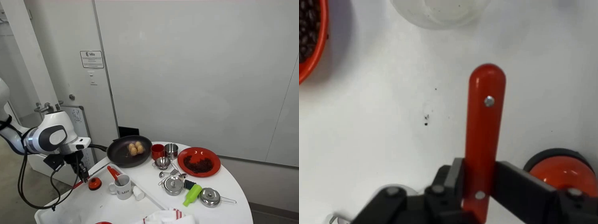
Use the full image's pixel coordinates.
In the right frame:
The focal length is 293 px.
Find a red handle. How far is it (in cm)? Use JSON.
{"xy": [486, 119], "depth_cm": 14.4}
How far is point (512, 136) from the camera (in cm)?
31.1
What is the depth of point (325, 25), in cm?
26.0
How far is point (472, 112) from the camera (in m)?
0.145
